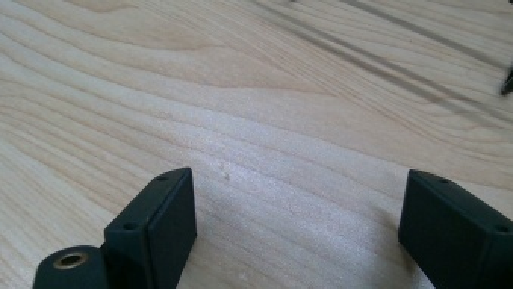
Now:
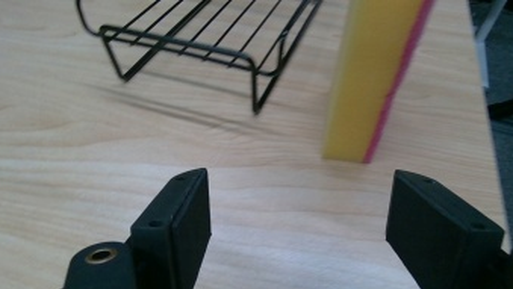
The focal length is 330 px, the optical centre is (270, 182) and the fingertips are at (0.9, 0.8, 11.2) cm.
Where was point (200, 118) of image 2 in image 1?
[409, 81]
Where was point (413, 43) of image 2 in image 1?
out of view
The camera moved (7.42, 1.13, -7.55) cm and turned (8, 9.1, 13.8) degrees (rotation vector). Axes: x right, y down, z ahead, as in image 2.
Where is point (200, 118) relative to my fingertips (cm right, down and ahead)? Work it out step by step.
Match in image 1: (409, 81)
Lens distortion: small
Without the rotation = (409, 81) rotated by (-8, -9.1, -13.8) degrees = (327, 111)
Parallax in x = 327 − 200 = 127 px
Pixels from centre = 327 − 270 = 57 px
Depth = (focal length × move right − pixels from centre × move ahead) ÷ parallax = (330 × 7.42 − 57 × (-7.55)) ÷ 127 = (2448.6 − (-430.35)) ÷ 127 = 2878.95 ÷ 127 = 22.7 cm
Right of the camera = (x − centre x) × depth ÷ focal length = (200 − 270) × 22.7 ÷ 330 = -4.8 cm
Down from the camera = (y − centre y) × depth ÷ focal length = (118 − 182) × 22.7 ÷ 330 = -4.4 cm
From the fingertips = (right, down, depth) − fingertips = (-4.8, -4.4, 22.7) − (0.9, 0.8, 11.2) = (-5.7, -5.2, 11.5) cm
Between the fingers? no
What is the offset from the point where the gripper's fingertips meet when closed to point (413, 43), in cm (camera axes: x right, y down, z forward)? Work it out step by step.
Match in image 1: out of view, so can't triangulate
Depth by eye ≈ 13.5 cm
Right of the camera = (x − centre x) × depth ÷ focal length = (413 − 270) × 13.5 ÷ 330 = 5.8 cm
Down from the camera = (y − centre y) × depth ÷ focal length = (43 − 182) × 13.5 ÷ 330 = -5.7 cm
From the fingertips = (right, down, depth) − fingertips = (5.8, -5.7, 13.5) − (0.9, 0.8, 11.2) = (4.9, -6.5, 2.3) cm
Between the fingers? no
